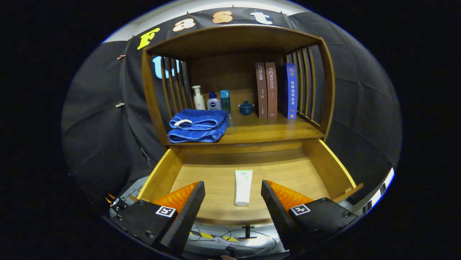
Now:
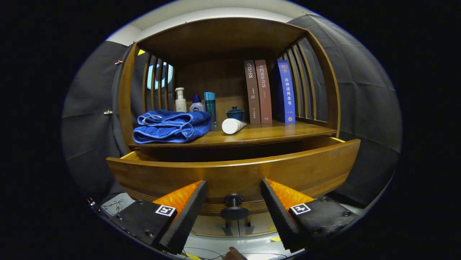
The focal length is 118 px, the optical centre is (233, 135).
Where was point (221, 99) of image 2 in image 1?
[233, 92]
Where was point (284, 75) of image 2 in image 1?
[291, 78]
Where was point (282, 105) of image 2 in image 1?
[287, 102]
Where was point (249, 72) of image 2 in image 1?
[260, 74]
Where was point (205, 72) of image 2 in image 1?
[217, 66]
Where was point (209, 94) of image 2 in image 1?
[224, 92]
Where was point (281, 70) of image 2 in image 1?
[289, 74]
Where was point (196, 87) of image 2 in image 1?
[209, 80]
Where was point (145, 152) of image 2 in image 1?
[177, 147]
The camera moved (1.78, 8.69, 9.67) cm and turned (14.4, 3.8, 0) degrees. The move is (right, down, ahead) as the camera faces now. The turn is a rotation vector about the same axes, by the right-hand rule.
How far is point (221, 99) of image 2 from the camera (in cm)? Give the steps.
Match in image 1: (233, 92)
Lens distortion: too large to triangulate
Depth by eye ≈ 53.4 cm
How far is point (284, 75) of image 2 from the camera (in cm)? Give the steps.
Match in image 1: (291, 78)
Lens distortion: too large to triangulate
Depth by eye ≈ 33.2 cm
